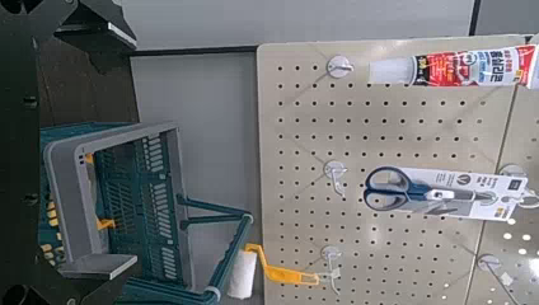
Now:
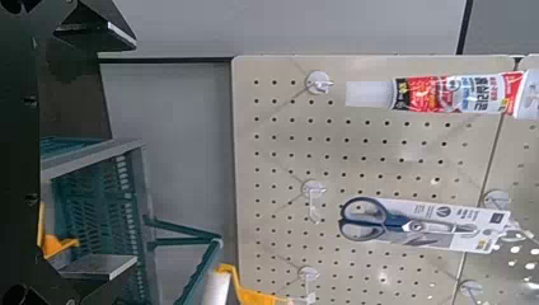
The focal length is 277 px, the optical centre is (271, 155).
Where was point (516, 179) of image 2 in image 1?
[529, 153]
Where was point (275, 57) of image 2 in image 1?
[298, 44]
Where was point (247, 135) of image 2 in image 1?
[271, 119]
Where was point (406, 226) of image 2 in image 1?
[427, 195]
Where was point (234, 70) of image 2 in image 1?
[259, 57]
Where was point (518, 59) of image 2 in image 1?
[528, 37]
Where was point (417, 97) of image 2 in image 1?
[436, 71]
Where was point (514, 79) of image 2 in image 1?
[527, 51]
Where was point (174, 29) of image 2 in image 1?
[202, 22]
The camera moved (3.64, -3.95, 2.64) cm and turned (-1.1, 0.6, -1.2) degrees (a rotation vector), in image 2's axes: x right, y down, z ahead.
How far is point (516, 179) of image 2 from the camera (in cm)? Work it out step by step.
In image 1: (529, 153)
Lens distortion: small
Corrected for the turn = (529, 153) rotated by (1.1, -0.6, 1.2) degrees = (524, 153)
Parallax in y = 153 - 179 = -26 px
Pixels from centre = 153 - 155 = -2 px
Depth = (focal length · move down - pixels from centre · move ahead) / parallax = (277 · (-3.95) - (-2) · 2.64) / (-26) = (-1094.15 - (-5.28)) / (-26) = -1088.87 / (-26) = 41.9 cm
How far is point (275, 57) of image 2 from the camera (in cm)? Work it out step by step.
In image 1: (298, 44)
Lens distortion: small
Corrected for the turn = (298, 44) rotated by (1.1, -0.6, 1.2) degrees = (298, 38)
Parallax in x = 298 - 275 = 23 px
Pixels from centre = 298 - 271 = 27 px
Depth = (focal length · move right - pixels from centre · move ahead) / parallax = (277 · 3.64 - 27 · 2.64) / 23 = (1008.28 - 71.28) / 23 = 937 / 23 = 40.7 cm
